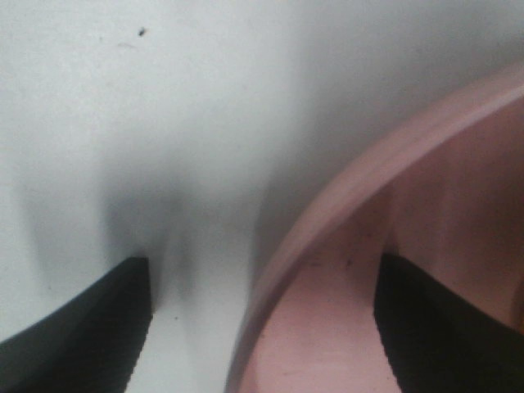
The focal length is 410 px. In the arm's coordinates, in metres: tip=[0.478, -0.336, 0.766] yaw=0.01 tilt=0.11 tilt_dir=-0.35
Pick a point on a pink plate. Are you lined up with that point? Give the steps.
Pink plate: pixel (327, 212)
Where the gripper would land: (262, 283)
Error right in the image ≈ 0.019 m
Error up in the image ≈ 0.022 m
Image right, in the arm's axes = (cos(yaw), sin(yaw)) = (cos(0.01), sin(0.01)) = (1.000, 0.010)
Image up, in the arm's axes = (-sin(yaw), cos(yaw)) = (-0.010, 1.000)
Move = error right * image right + error up * image up = 0.019 * (1.000, 0.010) + 0.022 * (-0.010, 1.000) = (0.019, 0.022) m
Target = tip + move = (0.478, -0.336) + (0.019, 0.022) = (0.497, -0.314) m
Length of the move = sqrt(0.019^2 + 0.022^2) = 0.029 m
Lined up (within 0.02 m)? 0.029 >= 0.02, so no
